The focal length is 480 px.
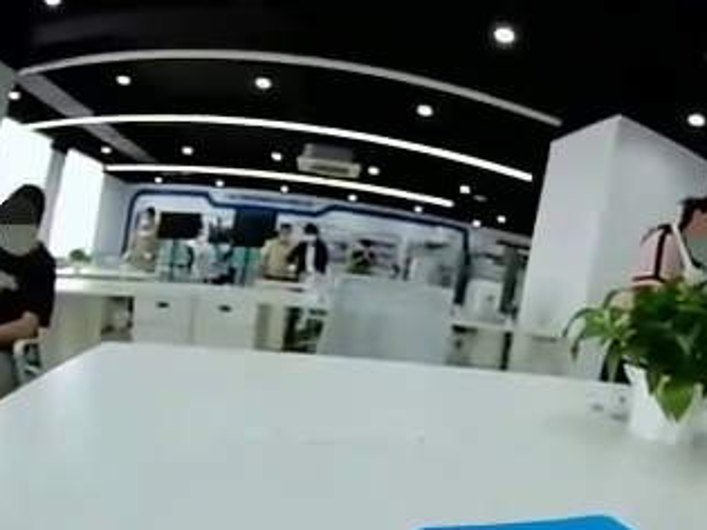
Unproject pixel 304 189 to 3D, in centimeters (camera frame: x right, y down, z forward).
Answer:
(-60.7, -88.2, 551.2)

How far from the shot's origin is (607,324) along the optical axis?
0.746 meters

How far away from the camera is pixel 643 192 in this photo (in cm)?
280.8

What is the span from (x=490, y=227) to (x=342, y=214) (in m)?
1.654

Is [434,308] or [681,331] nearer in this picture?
[681,331]

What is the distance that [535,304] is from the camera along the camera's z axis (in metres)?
3.349

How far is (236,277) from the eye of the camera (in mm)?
5181

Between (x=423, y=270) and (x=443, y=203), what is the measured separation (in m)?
1.872

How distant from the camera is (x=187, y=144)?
565.4 cm

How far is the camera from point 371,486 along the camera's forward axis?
45.7 centimetres

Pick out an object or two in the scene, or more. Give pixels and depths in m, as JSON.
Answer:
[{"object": "potted plant", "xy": [687, 344], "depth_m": 0.570}]

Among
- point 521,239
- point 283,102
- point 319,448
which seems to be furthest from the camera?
point 521,239

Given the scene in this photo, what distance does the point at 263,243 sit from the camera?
213.69 inches

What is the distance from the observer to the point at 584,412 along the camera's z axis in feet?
2.786

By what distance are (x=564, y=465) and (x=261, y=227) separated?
5.136 metres

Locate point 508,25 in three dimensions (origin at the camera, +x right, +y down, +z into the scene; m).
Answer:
(0.810, -1.590, 2.693)

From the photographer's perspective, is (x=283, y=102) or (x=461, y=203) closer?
(x=283, y=102)

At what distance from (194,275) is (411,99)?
112.54 inches
